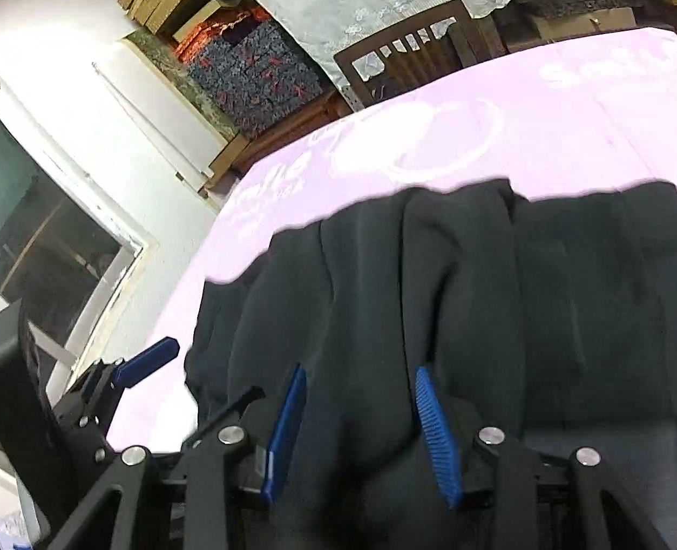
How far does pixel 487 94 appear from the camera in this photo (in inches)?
13.55

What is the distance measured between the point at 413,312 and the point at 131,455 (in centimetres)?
13.4

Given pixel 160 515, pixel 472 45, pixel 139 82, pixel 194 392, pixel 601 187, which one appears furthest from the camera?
pixel 139 82

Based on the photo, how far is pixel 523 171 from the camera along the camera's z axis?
23.8 centimetres

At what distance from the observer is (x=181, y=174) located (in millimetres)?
1284

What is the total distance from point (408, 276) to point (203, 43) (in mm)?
1547

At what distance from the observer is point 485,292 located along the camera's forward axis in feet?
0.470

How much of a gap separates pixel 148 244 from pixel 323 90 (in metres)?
0.948

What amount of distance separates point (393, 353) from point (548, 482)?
100mm

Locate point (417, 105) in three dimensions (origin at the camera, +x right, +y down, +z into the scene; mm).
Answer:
(110, -248, 426)

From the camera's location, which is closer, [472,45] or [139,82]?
[472,45]

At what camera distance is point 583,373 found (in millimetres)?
109

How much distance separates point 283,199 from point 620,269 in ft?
1.468

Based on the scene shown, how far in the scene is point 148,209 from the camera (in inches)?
46.54

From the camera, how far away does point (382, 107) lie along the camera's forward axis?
0.489 metres

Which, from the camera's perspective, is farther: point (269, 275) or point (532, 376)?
point (269, 275)

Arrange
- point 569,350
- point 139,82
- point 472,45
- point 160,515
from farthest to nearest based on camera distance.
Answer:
point 139,82
point 472,45
point 569,350
point 160,515

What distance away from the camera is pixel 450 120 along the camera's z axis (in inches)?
13.95

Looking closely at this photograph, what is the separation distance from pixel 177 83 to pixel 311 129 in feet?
2.415

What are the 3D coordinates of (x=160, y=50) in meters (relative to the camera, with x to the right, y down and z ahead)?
(-0.864, -1.071, 1.127)

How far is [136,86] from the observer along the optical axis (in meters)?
1.062

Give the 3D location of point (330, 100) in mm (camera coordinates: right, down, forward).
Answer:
(-38, -667, 1139)

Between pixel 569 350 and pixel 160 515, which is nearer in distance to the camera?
pixel 160 515
